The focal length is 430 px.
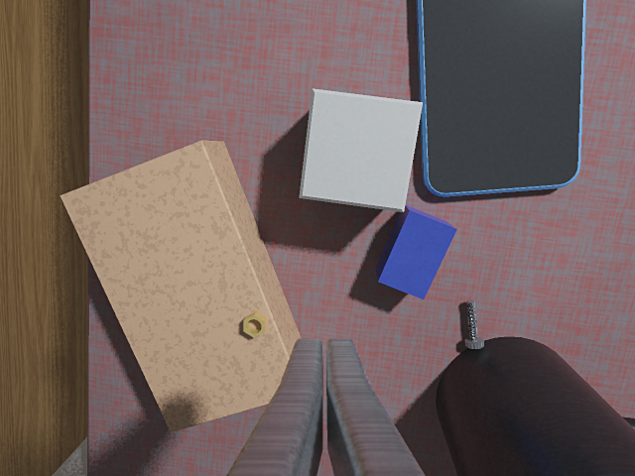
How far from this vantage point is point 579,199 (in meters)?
0.21

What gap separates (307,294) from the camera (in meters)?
0.23

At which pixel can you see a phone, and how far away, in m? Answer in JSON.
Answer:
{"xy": [500, 94], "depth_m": 0.200}

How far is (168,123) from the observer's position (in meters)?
0.22

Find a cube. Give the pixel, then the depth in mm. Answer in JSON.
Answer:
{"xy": [359, 150], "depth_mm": 174}

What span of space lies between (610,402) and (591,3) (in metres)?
0.20

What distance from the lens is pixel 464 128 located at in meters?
0.20

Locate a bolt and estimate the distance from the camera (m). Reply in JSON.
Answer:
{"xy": [473, 337], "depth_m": 0.227}

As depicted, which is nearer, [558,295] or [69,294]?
[558,295]

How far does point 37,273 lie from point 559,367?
112.9cm

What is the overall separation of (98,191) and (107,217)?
0.040ft

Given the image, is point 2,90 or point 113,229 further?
point 2,90

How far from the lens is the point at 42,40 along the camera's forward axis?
910 mm

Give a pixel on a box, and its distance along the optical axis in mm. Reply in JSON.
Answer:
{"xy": [188, 282], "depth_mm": 201}

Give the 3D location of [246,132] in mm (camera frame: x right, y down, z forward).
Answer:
(-36, -54, 220)

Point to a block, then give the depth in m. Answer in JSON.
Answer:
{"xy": [414, 252], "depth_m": 0.203}

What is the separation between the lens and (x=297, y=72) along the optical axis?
21.2 centimetres

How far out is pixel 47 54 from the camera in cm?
91.5

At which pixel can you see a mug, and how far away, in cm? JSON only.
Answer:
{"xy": [529, 416], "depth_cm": 16.9}

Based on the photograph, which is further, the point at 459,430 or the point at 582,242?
the point at 582,242

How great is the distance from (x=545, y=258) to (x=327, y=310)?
11.6 centimetres

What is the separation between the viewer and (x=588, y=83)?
0.668 ft

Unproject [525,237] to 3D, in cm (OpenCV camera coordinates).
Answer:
(10.6, 0.0, 22.0)
